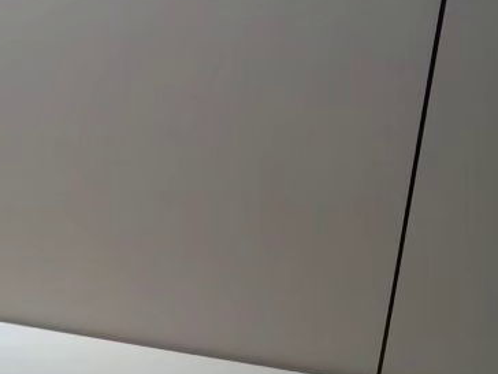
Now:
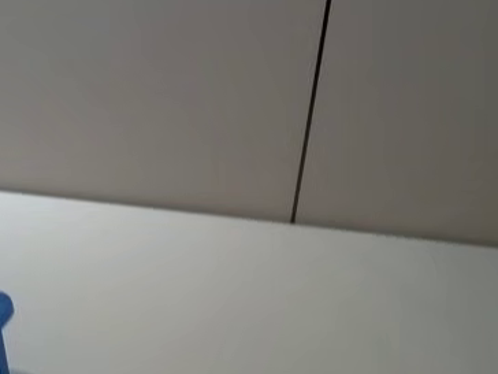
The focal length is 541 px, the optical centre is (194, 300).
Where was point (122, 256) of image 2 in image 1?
out of view
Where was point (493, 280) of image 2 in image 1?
out of view
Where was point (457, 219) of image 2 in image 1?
out of view
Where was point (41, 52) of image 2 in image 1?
[150, 226]
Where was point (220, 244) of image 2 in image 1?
out of view
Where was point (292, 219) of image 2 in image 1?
out of view
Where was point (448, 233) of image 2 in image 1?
out of view
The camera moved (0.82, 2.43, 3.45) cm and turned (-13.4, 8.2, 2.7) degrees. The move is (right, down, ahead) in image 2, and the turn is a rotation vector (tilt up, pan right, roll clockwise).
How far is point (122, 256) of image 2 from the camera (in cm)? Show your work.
In image 1: out of view, so can't triangulate
Estimated depth ≈ 49.1 cm
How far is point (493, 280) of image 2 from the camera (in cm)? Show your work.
In image 1: out of view, so can't triangulate
Estimated depth ≈ 49.5 cm
